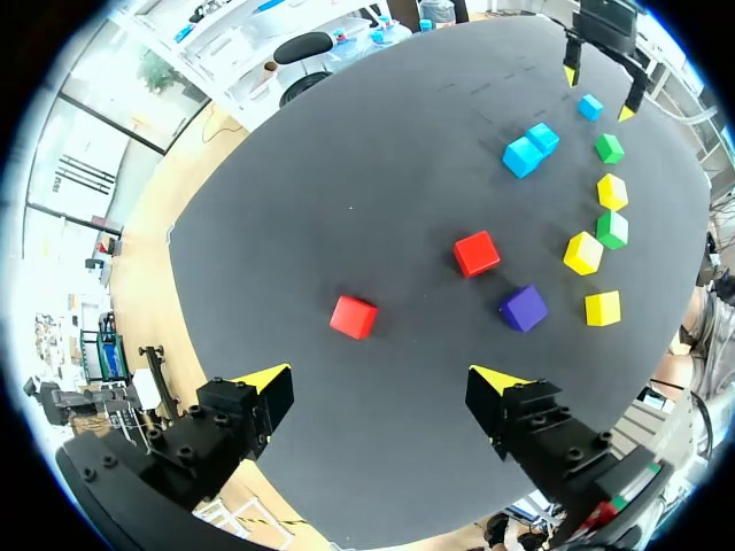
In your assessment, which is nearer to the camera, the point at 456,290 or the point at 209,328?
the point at 456,290

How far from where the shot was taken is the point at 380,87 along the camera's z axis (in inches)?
10.82

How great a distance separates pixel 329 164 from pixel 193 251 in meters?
0.272

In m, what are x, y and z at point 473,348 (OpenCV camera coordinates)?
(0.089, 0.064, 0.209)

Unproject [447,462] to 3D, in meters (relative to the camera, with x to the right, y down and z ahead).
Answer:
(0.072, 0.192, 0.196)

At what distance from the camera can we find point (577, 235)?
7.63 inches

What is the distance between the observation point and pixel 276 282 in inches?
10.49

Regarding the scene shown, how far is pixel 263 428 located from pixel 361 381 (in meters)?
0.166

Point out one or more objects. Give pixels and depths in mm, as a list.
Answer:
- red cube [351,316]: 209 mm

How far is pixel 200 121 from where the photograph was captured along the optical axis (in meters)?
1.725

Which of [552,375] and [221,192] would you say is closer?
[552,375]

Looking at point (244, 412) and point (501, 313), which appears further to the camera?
point (501, 313)

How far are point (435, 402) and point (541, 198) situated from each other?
0.791ft

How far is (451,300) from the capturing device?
220mm

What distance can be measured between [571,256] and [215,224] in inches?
18.43

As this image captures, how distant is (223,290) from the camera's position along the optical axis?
11.33 inches

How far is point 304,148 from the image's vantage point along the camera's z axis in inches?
11.26

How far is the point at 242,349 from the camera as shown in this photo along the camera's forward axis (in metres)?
0.268
